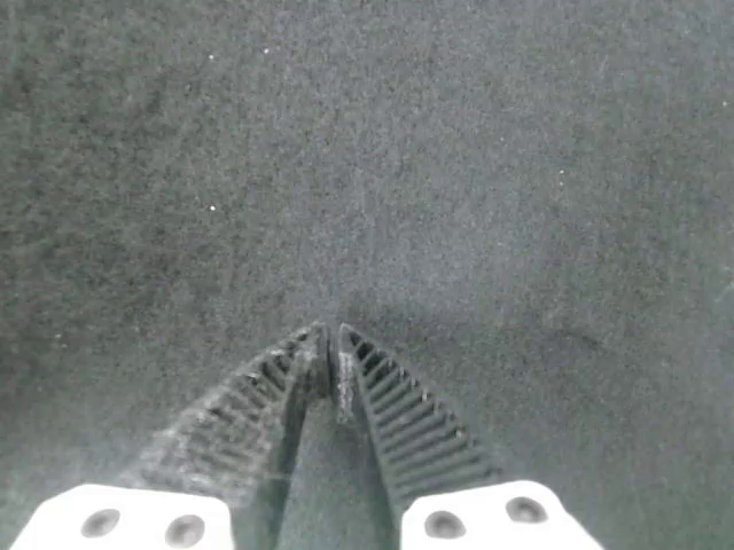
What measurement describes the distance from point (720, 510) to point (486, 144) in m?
0.13

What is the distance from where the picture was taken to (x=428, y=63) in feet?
0.48

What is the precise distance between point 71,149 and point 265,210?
0.171ft

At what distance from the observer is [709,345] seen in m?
0.15

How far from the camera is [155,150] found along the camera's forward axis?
13.9cm

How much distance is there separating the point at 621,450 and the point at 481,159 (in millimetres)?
92

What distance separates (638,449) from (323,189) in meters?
0.12

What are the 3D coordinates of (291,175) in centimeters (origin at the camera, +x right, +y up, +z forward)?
(-1.9, 2.5, 14.1)

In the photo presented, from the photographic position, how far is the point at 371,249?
14.3cm

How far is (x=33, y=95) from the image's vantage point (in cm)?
13.6

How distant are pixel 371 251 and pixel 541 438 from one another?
0.233ft

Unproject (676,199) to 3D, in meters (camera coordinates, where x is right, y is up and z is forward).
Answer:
(0.092, 0.020, 0.154)

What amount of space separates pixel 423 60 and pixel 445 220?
0.150 feet

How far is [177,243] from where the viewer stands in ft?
0.45

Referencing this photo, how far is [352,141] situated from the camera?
0.471 ft

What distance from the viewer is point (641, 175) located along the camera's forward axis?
0.15 meters

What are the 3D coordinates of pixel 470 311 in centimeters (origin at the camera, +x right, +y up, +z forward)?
(3.1, -1.2, 14.6)

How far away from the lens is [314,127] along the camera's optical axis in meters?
0.14
